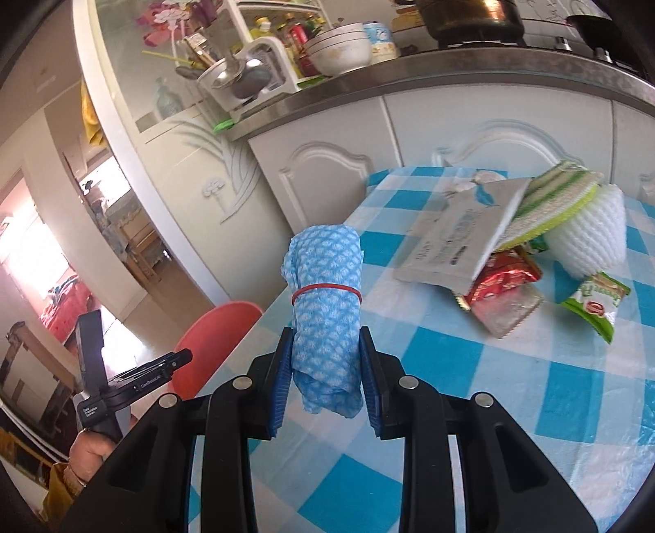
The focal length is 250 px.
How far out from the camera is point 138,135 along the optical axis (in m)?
0.431

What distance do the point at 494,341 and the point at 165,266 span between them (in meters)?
2.901

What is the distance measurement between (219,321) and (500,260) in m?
0.462

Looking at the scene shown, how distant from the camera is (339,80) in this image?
13.69 inches

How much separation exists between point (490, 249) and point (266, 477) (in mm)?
227

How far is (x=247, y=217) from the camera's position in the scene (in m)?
0.747

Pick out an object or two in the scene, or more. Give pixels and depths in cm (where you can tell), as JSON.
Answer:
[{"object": "green wrapper", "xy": [595, 306]}, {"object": "checked desk", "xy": [511, 369], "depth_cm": 13.2}, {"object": "blue cloth roll", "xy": [327, 303], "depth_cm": 11.4}]

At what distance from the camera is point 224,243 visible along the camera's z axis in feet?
2.303

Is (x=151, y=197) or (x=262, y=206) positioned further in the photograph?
(x=262, y=206)

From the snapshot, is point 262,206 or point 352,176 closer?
point 352,176

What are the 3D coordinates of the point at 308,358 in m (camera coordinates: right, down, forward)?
(-0.009, 0.036, 0.100)

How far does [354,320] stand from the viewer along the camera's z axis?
4.47 inches

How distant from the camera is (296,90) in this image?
412 mm

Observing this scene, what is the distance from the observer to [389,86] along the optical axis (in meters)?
0.327

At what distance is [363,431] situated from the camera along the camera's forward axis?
142mm

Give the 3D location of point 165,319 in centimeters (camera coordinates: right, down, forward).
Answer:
(-120.7, 35.4, 155.2)

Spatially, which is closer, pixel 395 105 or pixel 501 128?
pixel 501 128

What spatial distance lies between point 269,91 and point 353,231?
50.5 cm
